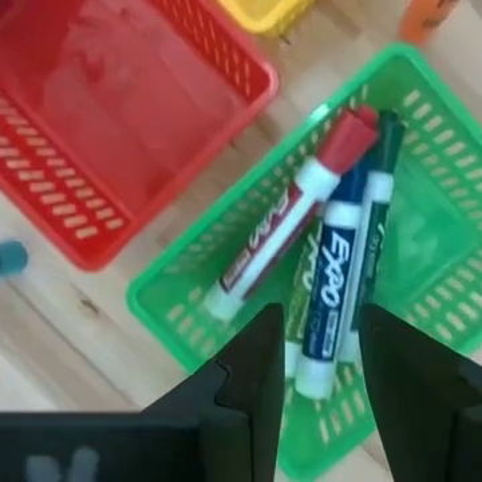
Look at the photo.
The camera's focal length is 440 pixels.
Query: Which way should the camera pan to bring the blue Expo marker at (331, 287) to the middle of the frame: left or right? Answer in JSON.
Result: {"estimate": "right"}
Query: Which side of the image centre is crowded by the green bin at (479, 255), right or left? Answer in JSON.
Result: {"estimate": "right"}
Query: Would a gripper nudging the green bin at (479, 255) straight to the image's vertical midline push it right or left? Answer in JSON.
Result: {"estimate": "left"}
